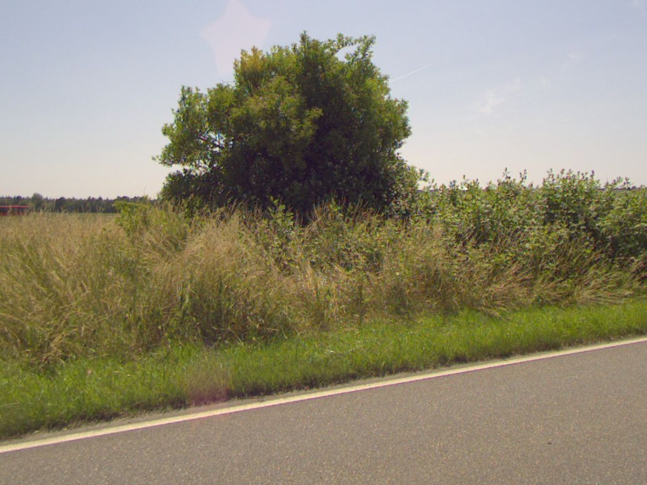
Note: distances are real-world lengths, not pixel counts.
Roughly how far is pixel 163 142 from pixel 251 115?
2.65m

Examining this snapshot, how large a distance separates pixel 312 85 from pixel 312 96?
240mm

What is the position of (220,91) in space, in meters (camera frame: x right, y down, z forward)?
(-2.71, -3.82, 16.14)

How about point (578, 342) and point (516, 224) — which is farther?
point (516, 224)

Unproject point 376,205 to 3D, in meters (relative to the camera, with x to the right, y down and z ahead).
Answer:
(1.19, -0.82, 14.78)

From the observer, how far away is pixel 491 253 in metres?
11.3

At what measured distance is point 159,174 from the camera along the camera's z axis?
15.9 metres

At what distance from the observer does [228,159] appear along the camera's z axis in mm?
15019

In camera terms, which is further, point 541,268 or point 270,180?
point 270,180

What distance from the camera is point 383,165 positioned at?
15301mm

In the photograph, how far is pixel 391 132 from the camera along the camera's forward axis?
16742 mm

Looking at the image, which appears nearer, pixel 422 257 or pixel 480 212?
pixel 422 257

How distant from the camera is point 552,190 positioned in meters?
13.2

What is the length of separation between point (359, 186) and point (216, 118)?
4.59 metres

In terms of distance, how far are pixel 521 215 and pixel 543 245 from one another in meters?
1.83

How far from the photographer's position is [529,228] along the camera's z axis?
40.5 ft

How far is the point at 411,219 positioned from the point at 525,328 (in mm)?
5155

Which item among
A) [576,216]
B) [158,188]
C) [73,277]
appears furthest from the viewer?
[158,188]

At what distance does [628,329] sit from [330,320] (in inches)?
156

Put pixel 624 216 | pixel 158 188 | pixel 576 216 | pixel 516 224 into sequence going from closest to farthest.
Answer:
pixel 576 216 < pixel 516 224 < pixel 624 216 < pixel 158 188

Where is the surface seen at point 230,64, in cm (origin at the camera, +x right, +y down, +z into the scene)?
(-253, -462, 1661)

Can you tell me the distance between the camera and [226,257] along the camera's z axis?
784 centimetres

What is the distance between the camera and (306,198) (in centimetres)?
1415
